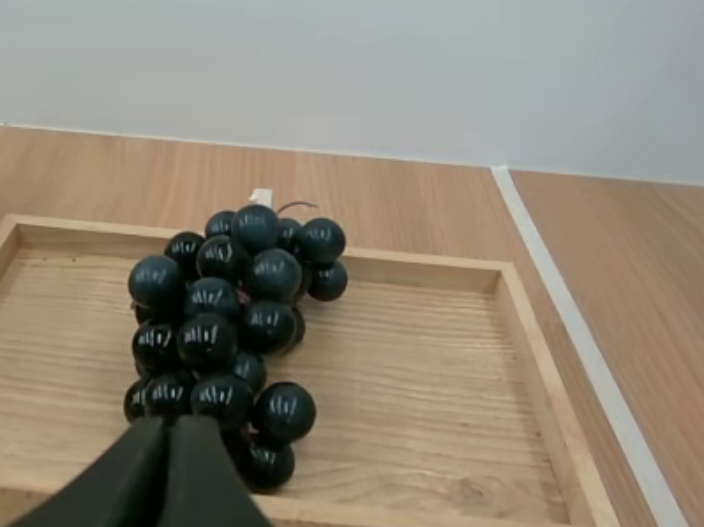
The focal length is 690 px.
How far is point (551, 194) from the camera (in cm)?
45.6
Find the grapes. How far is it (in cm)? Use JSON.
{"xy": [212, 339], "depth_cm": 23.3}
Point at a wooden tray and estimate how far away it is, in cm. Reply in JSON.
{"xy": [424, 425], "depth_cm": 27.5}
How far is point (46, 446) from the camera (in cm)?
25.4
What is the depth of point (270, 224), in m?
0.282
